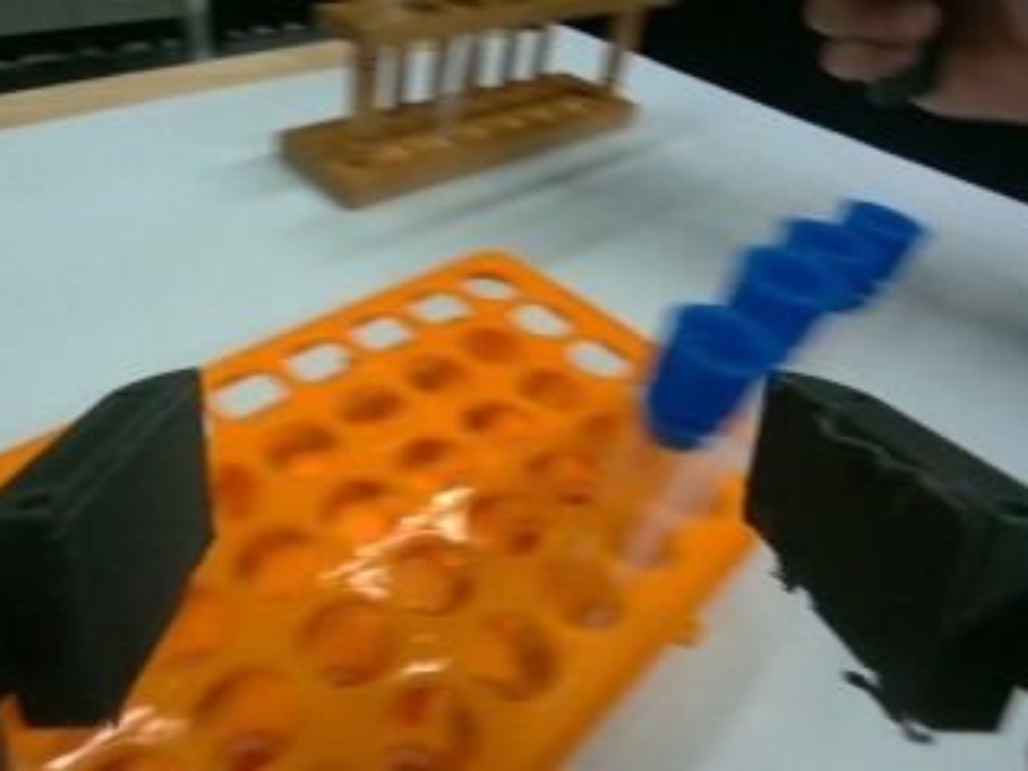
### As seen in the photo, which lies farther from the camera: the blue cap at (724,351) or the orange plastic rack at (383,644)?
the orange plastic rack

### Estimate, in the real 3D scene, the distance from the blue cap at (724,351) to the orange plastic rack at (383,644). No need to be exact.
8 centimetres

